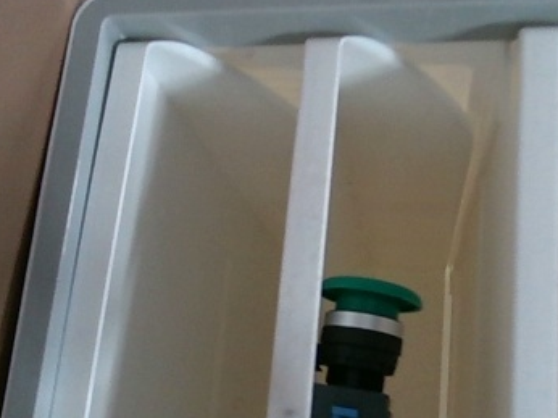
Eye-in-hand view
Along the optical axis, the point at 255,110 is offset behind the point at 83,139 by 1.5 in.
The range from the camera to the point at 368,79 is 8.4 in.
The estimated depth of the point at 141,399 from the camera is 8.6 in.
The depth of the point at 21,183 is 7.8 in.
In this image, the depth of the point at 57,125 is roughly 8.2 in.
